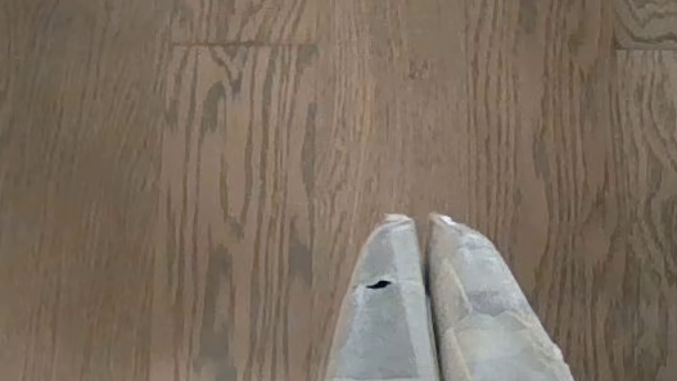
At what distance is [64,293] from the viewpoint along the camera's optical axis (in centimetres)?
68.6

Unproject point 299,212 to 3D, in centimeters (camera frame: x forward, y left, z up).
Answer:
(70.6, 3.2, -2.0)

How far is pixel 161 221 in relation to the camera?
27.75 inches

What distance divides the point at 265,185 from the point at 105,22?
212mm

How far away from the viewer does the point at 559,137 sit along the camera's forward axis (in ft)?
2.369

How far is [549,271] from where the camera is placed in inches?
26.97

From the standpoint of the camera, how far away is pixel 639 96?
0.732m

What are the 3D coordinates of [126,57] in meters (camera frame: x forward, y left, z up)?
(0.755, 0.187, 0.115)

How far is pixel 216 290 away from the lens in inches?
26.93

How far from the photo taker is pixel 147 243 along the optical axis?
698 mm

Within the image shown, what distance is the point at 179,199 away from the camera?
71.1cm

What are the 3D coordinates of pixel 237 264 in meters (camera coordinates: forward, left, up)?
(0.691, 0.084, -0.063)

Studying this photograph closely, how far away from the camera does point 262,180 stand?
0.716 metres

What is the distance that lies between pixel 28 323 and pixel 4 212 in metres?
0.100

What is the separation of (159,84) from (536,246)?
0.353 metres

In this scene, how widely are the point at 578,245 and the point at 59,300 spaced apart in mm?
431

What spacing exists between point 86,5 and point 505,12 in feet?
1.226

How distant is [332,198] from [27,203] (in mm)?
257
